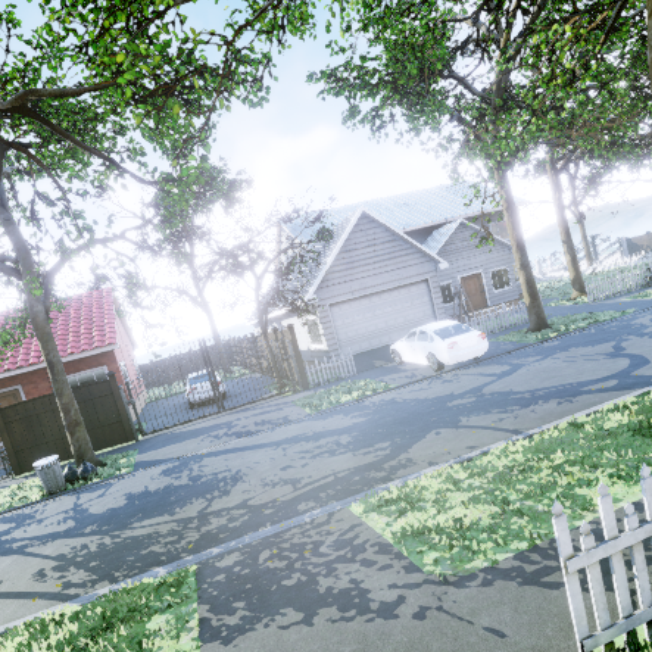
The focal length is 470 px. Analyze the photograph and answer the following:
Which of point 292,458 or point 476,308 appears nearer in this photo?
point 292,458

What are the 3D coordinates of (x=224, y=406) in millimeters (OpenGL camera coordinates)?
(-3873, -3138, -17478)

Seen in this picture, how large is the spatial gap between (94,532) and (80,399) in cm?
873

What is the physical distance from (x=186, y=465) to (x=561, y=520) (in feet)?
34.1

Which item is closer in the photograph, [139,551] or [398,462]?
[139,551]

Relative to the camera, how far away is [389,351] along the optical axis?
20716 mm

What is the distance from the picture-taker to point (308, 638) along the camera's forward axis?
394 centimetres

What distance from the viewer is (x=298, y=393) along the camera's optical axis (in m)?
18.1

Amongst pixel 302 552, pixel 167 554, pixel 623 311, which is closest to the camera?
pixel 302 552

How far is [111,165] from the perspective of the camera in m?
9.53

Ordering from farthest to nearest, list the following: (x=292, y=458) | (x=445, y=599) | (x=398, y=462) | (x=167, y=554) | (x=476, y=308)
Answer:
(x=476, y=308), (x=292, y=458), (x=398, y=462), (x=167, y=554), (x=445, y=599)

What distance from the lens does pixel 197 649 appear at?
4153 mm

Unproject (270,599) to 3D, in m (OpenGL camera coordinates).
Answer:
(-0.60, -2.94, -4.72)

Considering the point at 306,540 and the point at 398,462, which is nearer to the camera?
the point at 306,540

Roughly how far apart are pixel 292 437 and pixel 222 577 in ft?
20.9

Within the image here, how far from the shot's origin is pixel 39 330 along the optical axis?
1347 centimetres

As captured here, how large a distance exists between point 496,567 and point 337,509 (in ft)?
9.56

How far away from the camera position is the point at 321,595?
180 inches

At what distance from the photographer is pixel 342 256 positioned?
69.3 ft

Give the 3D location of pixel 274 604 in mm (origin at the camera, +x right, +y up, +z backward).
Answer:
(-541, -2924, -4616)

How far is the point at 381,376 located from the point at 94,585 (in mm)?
12470

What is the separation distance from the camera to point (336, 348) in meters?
20.8

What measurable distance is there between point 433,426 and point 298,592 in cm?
580
